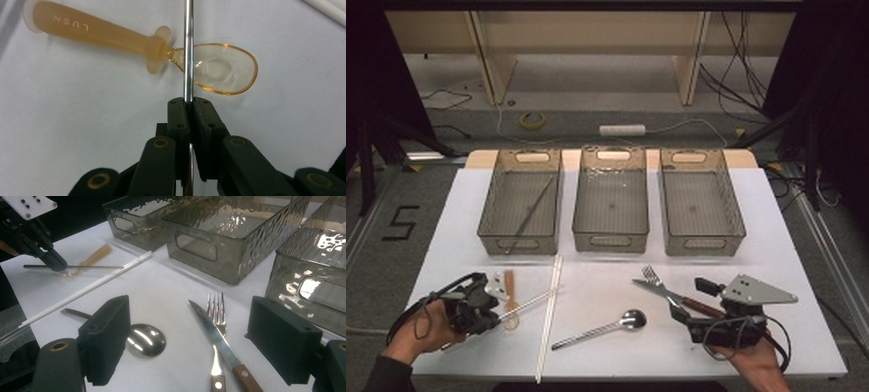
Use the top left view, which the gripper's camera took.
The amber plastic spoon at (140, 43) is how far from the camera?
Around 109 millimeters.

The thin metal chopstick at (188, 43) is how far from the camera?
Around 112 millimeters.

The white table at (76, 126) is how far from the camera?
Around 121 millimeters.

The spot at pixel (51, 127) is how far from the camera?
Around 122 millimeters.

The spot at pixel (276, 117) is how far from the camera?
Around 113 millimeters.

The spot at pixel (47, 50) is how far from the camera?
Around 120 millimeters.

